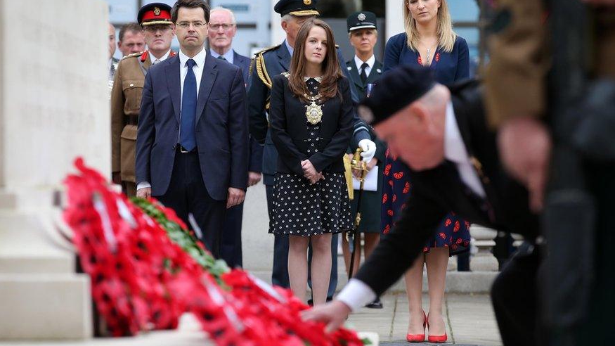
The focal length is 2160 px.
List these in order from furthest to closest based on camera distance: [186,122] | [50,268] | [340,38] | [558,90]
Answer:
[340,38]
[186,122]
[50,268]
[558,90]

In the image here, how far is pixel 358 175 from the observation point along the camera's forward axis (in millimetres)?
16034

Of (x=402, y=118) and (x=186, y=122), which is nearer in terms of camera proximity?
(x=402, y=118)

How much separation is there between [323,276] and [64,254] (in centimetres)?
785

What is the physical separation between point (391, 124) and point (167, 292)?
91 centimetres

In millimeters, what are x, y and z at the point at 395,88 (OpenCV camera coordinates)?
(285, -275, 7018)

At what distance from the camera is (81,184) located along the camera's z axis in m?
7.21

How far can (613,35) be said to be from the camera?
5.59 meters

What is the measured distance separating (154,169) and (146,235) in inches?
264

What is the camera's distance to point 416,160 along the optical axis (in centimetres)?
716

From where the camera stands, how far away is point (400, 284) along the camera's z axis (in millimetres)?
18768

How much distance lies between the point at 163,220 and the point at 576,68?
345cm

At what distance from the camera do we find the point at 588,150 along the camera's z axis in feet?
17.6

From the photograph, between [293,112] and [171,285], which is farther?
[293,112]

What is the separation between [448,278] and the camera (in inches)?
748

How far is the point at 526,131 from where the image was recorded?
570 cm

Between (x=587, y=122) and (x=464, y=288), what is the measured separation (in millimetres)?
13699

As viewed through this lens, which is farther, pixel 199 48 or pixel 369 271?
pixel 199 48

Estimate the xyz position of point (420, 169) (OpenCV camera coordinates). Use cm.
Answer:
(38, -1, 731)

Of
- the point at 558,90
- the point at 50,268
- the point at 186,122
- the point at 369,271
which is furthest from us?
the point at 186,122

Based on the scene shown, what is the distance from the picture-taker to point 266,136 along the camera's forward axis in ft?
51.4

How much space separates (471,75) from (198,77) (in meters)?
2.14

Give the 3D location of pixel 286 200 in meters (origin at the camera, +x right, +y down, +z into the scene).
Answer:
(-0.14, 0.18, 14.29)
